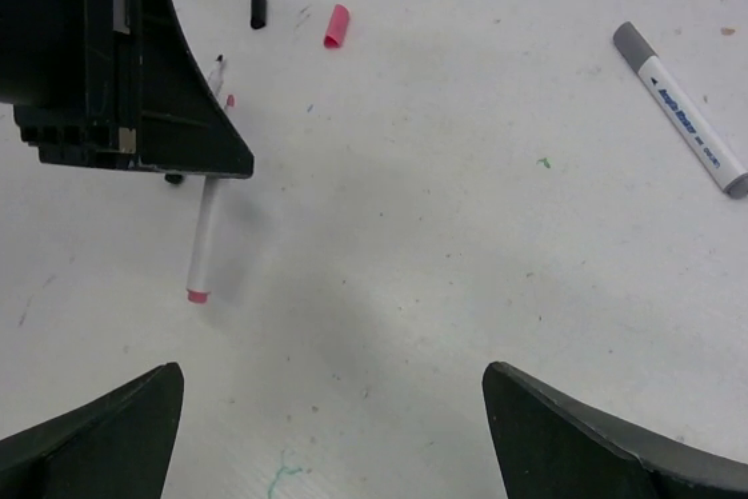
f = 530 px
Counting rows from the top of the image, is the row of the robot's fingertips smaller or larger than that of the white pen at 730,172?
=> Larger.
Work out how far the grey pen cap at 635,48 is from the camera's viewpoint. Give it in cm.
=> 29.8 centimeters.
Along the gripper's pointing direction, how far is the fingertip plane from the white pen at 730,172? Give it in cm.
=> 13.0 centimeters.
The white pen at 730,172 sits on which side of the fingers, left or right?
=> Right.
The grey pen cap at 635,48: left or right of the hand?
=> Right.
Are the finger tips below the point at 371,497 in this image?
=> No.
